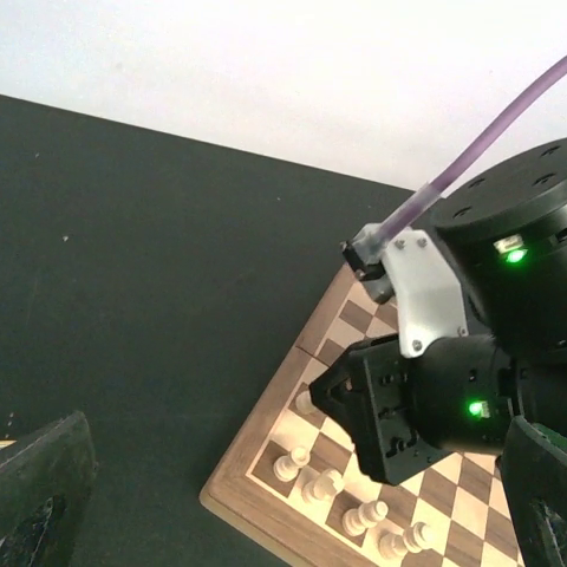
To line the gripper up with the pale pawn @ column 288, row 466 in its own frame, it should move 0.9 cm to the left and 17.2 cm down.
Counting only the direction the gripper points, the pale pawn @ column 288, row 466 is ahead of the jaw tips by 15.7 cm.
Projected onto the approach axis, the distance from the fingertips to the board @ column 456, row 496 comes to 18.6 cm.
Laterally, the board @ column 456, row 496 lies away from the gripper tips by 12.2 cm to the right.
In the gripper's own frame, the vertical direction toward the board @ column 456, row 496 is down.
